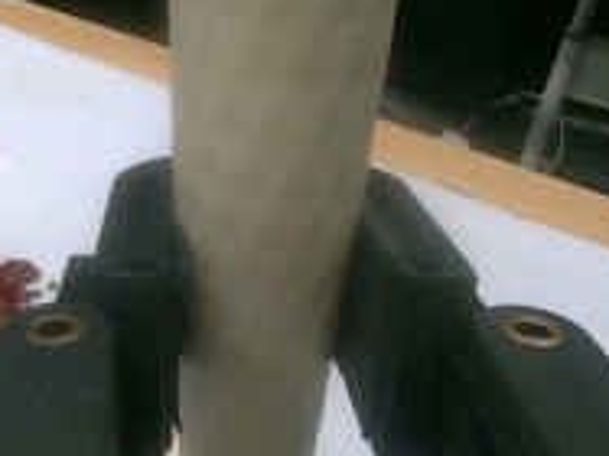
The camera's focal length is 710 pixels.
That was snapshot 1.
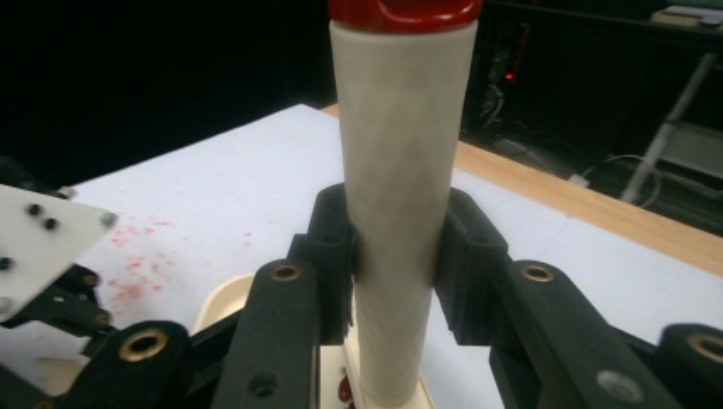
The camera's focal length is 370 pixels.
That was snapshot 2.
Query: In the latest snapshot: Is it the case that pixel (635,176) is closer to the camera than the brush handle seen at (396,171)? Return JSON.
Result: {"estimate": false}
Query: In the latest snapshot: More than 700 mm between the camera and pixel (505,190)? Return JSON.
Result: {"estimate": false}
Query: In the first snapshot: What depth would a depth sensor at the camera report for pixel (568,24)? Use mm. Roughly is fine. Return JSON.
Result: {"estimate_mm": 1650}
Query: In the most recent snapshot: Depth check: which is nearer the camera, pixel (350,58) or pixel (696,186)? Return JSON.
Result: {"estimate": "pixel (350,58)"}
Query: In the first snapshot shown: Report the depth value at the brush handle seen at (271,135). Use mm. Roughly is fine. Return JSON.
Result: {"estimate_mm": 75}
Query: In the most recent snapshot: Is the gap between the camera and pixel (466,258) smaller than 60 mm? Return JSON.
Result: {"estimate": false}
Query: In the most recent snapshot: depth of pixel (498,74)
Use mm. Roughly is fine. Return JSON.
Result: {"estimate_mm": 1754}
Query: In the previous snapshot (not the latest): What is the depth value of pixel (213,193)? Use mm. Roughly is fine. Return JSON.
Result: {"estimate_mm": 80}
